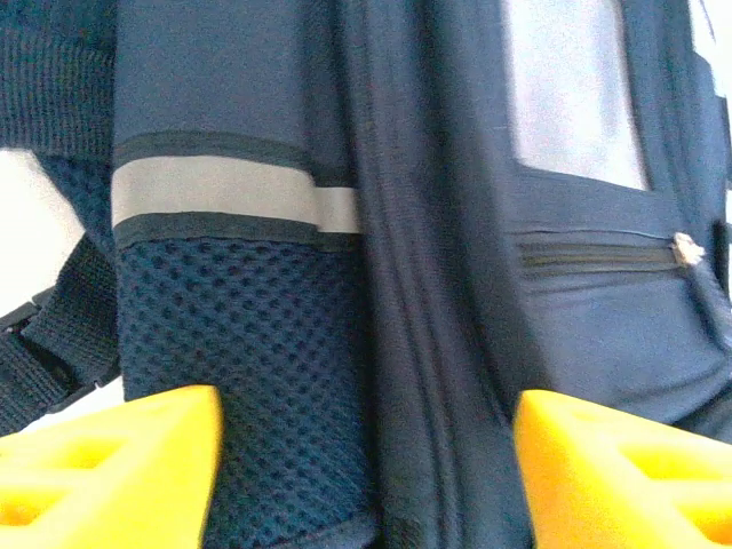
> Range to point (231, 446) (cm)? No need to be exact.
Around 8 centimeters.
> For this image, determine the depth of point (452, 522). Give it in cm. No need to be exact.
9 centimeters, roughly.
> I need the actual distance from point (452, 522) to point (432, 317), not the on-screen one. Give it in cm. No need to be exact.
Estimated: 4 centimeters.
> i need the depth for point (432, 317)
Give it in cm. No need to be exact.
9 centimeters.
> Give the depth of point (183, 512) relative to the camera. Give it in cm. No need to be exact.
The camera is 8 centimeters from point (183, 512).
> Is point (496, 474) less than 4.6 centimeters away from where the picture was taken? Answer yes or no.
No
